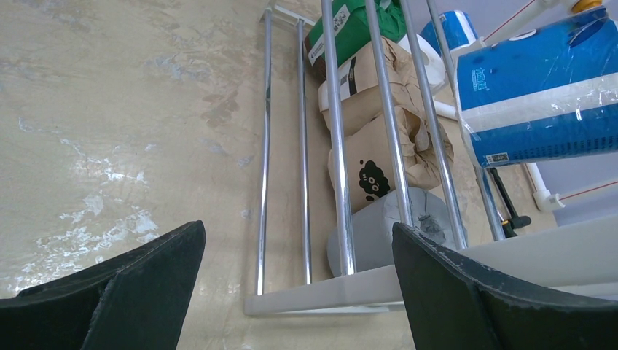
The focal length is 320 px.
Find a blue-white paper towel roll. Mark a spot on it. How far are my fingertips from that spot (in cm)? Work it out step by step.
Where the fingertips would meet: pixel (297, 228), depth ≈ 14.8 cm
Blue-white paper towel roll: pixel (537, 82), depth ≈ 22.5 cm
Ahead = object depth - fingertip depth = 22.5 - 14.8 = 7.7 cm
Right of the fingertips ≈ 16.9 cm
Down from the fingertips ≈ -9.2 cm
Total distance = √(ahead² + right² + down²) = √(7.7² + 16.9² + (-9.2)²) = 20.7 cm
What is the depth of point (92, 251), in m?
0.289
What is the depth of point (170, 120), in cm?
37.6
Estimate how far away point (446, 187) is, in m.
0.280
